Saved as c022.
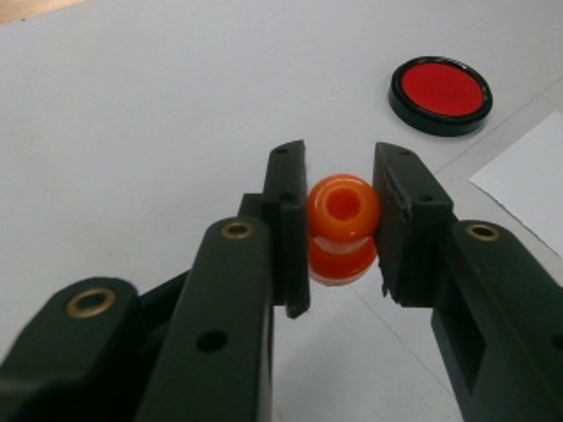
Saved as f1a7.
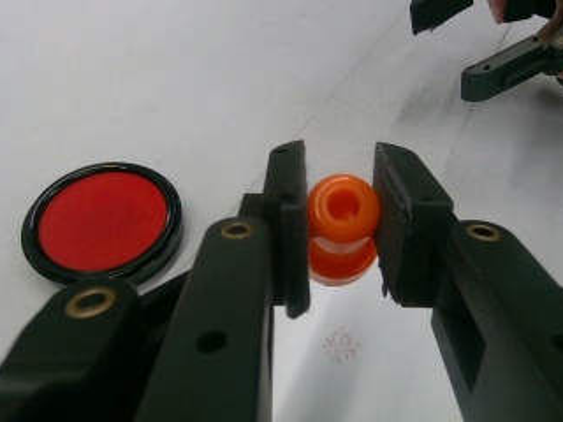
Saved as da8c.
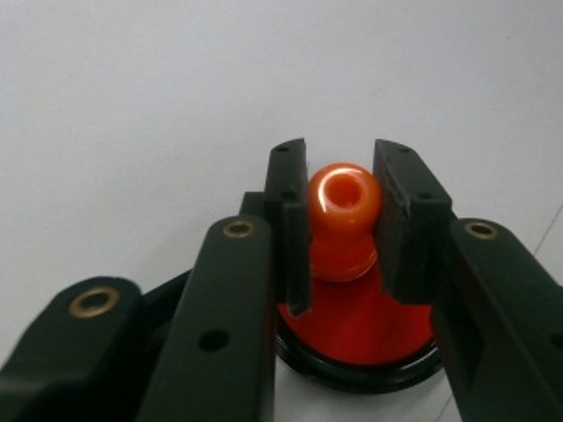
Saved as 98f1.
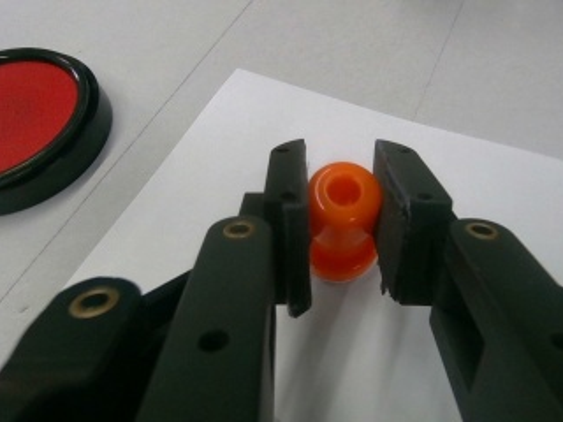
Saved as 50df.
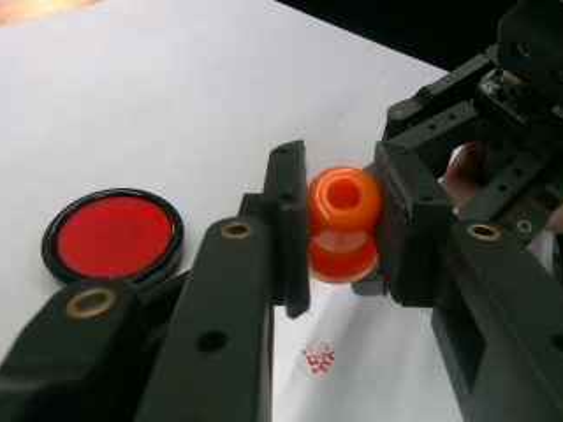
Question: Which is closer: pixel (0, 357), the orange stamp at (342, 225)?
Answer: orange stamp at (342, 225)

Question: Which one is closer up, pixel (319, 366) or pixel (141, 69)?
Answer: pixel (319, 366)

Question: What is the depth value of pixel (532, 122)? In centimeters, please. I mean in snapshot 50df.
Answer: 14.2

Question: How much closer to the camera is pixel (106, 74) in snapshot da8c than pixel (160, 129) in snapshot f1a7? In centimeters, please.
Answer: 6.3

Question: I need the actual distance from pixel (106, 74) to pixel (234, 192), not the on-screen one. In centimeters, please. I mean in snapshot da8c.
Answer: 8.7

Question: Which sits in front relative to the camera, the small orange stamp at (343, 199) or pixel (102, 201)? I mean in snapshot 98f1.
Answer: small orange stamp at (343, 199)

